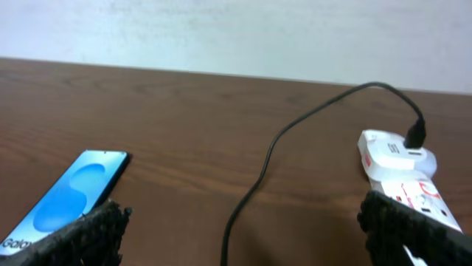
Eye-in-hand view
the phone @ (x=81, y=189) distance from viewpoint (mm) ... 298
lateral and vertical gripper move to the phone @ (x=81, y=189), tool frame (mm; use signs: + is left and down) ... [192, 118]
